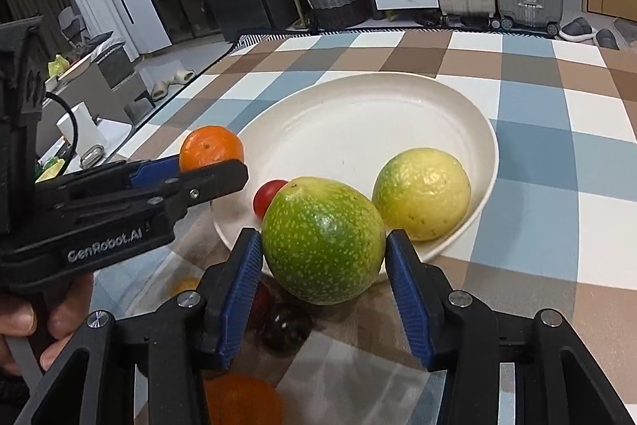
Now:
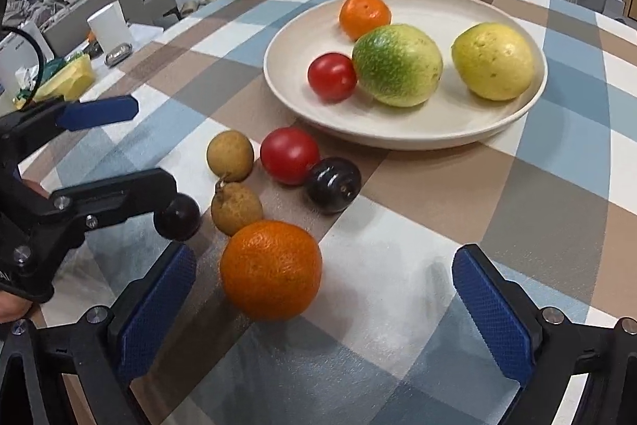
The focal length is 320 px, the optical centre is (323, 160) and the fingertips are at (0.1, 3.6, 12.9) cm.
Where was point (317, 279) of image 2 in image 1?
[278, 421]
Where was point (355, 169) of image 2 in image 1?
[304, 313]
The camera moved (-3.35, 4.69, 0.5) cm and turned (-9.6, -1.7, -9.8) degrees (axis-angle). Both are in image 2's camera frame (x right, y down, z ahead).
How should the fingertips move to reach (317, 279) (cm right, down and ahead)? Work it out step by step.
Same point in image 1: (278, 421)
Lens distortion: too large to triangulate
Depth by eye ≈ 12.7 cm
Right of the camera ≈ -0.2 cm
Down from the camera ≈ 5.0 cm
Offset = (right, down, depth) − fingertips = (-0.2, 5.0, 12.7) − (0.1, 3.6, 12.9) = (-0.3, 1.4, -0.2) cm
Between the fingers? maybe
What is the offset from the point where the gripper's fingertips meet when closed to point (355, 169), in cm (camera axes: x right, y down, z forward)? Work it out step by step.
Same point in image 1: (304, 313)
Lens distortion: too large to triangulate
Depth by eye ≈ 16.5 cm
Right of the camera = (x − centre x) × depth ÷ focal length = (355 − 323) × 16.5 ÷ 320 = 1.6 cm
Down from the camera = (y − centre y) × depth ÷ focal length = (169 − 160) × 16.5 ÷ 320 = 0.5 cm
Offset = (right, down, depth) − fingertips = (1.6, 0.5, 16.5) − (0.1, 3.6, 12.9) = (1.5, -3.1, 3.6) cm
Between the fingers? no
